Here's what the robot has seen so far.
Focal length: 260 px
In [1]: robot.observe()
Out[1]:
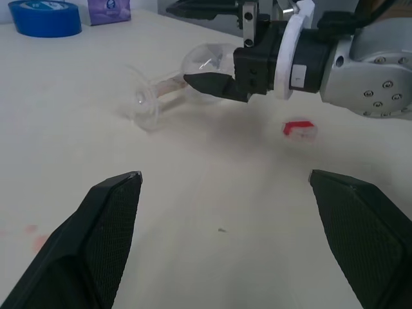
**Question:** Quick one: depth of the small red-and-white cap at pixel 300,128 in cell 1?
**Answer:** 32 cm

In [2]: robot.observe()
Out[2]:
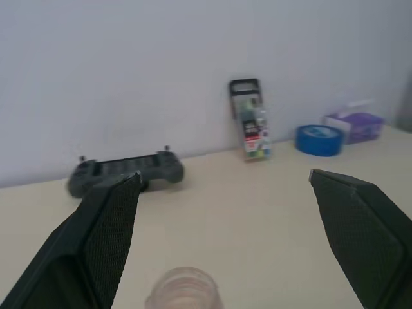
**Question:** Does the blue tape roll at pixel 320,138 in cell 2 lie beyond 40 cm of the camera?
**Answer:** yep

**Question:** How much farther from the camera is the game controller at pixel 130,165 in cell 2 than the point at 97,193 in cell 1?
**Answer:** 44 cm

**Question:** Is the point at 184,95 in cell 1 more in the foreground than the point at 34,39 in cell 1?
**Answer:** yep

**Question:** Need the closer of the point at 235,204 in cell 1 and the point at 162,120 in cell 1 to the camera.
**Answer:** the point at 235,204 in cell 1

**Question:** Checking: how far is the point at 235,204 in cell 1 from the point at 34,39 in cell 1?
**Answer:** 51 cm

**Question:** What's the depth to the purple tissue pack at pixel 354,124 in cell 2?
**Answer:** 67 cm

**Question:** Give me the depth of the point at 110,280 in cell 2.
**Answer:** 7 cm

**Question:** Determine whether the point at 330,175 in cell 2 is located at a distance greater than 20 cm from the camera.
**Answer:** nope

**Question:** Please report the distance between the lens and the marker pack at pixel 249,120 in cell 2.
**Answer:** 61 cm

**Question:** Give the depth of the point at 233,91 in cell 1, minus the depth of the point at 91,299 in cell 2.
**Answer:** 18 cm

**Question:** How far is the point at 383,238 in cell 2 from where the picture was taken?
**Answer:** 6 cm

